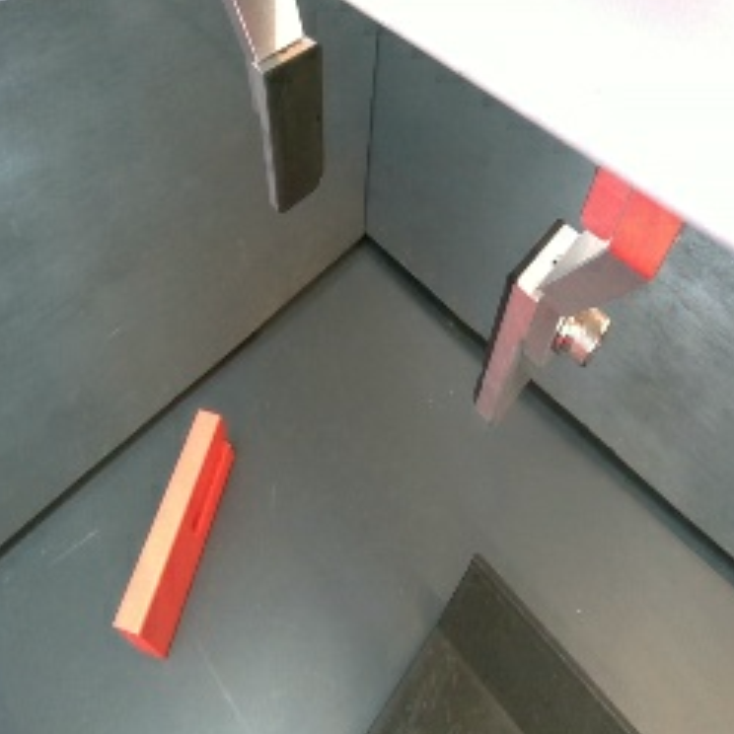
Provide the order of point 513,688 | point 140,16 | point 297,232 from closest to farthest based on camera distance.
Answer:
1. point 513,688
2. point 140,16
3. point 297,232

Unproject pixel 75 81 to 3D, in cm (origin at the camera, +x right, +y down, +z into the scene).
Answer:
(-18.5, -13.7, 28.8)

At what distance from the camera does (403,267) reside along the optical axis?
0.403m

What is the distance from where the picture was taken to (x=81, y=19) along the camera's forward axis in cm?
28.9

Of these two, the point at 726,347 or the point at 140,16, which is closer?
the point at 726,347

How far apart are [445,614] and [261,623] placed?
0.345 feet

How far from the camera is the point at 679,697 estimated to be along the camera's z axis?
0.254 metres

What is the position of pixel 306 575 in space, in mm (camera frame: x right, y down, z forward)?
(-37, 95, 279)

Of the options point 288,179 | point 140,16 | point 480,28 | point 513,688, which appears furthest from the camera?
point 140,16

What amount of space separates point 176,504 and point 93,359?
0.342 feet

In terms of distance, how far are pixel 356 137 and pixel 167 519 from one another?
279mm

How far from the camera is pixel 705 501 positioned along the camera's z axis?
0.944 ft

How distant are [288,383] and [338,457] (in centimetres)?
6.0

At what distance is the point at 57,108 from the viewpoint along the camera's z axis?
0.929 ft

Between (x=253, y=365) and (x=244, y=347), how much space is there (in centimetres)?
1.6

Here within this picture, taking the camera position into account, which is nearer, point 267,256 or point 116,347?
point 116,347

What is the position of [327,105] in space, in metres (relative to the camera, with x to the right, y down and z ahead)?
(-0.033, -0.163, 0.383)

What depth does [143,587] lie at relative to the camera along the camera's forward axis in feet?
0.767

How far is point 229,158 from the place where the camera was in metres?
0.341

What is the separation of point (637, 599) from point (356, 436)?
188 mm

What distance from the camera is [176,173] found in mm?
321

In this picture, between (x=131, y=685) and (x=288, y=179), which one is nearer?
(x=288, y=179)

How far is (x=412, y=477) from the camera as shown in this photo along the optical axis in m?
0.312
